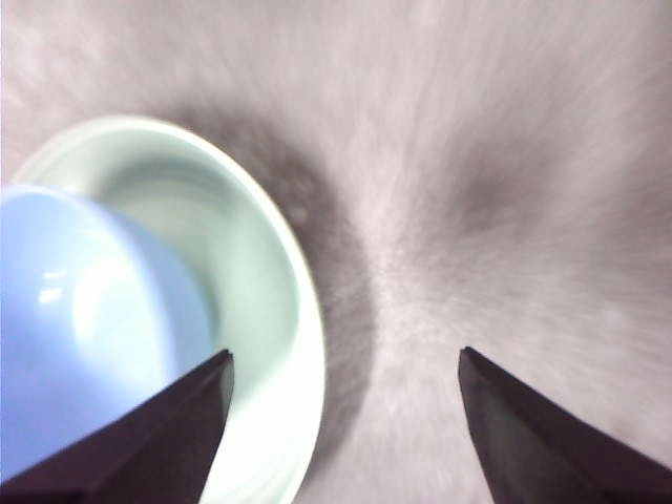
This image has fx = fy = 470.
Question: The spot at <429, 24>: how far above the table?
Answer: 0.0 cm

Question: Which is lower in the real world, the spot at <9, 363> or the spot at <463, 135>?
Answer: The spot at <463, 135>

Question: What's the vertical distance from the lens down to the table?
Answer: 17.2 cm

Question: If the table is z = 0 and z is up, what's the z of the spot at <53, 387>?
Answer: 2.8 cm

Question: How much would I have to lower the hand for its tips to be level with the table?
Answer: 6.0 cm

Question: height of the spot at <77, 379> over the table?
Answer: 2.1 cm

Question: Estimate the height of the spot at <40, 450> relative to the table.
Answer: 3.8 cm

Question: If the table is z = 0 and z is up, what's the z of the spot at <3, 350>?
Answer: 3.7 cm

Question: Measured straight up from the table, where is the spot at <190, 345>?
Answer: 3.2 cm

